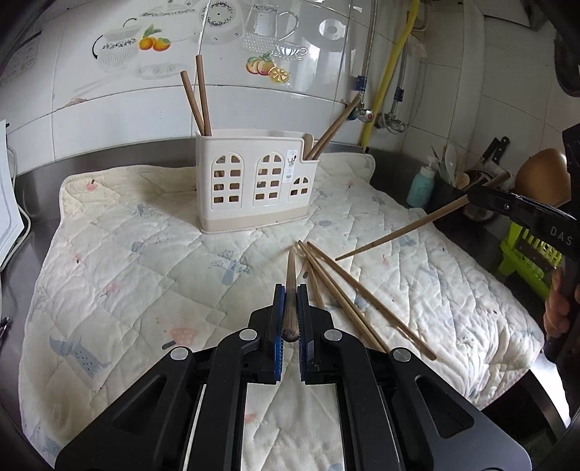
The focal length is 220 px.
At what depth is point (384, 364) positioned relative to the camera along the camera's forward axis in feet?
0.22

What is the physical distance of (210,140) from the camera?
24.3 cm

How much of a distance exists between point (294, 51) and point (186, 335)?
0.54 meters

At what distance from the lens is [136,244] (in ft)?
0.86

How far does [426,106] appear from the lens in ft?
1.78

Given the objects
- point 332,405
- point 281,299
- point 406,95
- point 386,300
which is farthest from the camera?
point 406,95

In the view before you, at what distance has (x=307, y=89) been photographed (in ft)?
1.43

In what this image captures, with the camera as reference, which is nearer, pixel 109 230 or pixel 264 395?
pixel 264 395

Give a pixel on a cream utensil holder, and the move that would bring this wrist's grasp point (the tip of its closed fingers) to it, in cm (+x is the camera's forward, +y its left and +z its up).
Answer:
(254,185), offset (17.8, 5.4, 10.5)

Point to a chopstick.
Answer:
[290,275]

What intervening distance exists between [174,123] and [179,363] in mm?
440

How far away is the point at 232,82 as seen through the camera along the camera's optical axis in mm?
359

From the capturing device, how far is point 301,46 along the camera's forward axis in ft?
1.20

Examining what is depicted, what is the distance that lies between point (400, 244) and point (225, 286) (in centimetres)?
30.4

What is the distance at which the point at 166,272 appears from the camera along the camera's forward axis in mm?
235

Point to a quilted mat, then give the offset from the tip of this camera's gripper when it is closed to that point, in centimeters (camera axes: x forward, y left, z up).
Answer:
[127, 261], offset (10.1, 21.5, 0.0)

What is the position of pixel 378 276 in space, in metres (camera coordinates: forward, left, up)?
(0.293, -0.121, -0.058)

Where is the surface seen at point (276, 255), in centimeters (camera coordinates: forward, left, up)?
(30.0, 2.2, -2.8)

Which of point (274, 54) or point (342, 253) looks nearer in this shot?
point (342, 253)

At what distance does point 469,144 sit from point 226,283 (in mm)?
898

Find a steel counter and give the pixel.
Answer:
(44, 181)
